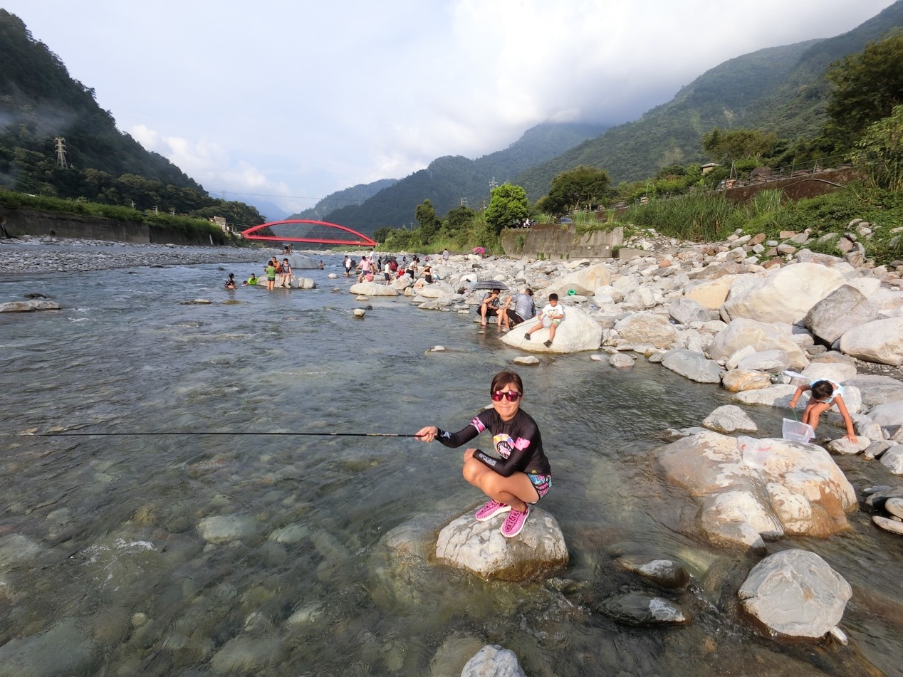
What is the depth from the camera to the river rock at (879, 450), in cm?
506.2
